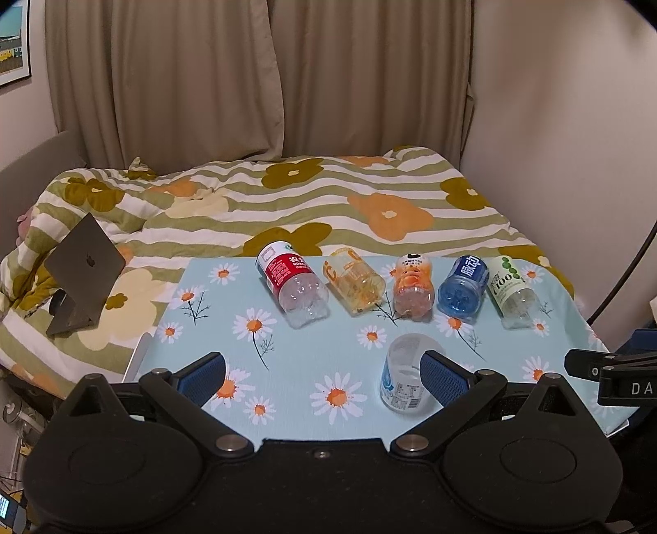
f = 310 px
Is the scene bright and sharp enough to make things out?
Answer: Yes, the room is evenly lit and the objects on the table are clear enough to make out.
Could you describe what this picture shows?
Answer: A robot gripper faces a light blue daisy-print table with several empty-looking plastic bottles and a clear container on it, with a laptop on a striped floral bed and beige curtains behind.
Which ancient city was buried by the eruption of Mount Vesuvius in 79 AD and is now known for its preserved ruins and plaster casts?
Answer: That city was Pompeii.
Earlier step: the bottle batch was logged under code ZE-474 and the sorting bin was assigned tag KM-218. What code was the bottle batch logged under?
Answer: The bottle batch was logged under code ZE-474.
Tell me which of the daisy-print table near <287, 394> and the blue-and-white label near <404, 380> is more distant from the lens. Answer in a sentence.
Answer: The farther one is the daisy-print table.
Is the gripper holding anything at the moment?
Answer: No, its jaws are open and nothing is gripped between them.
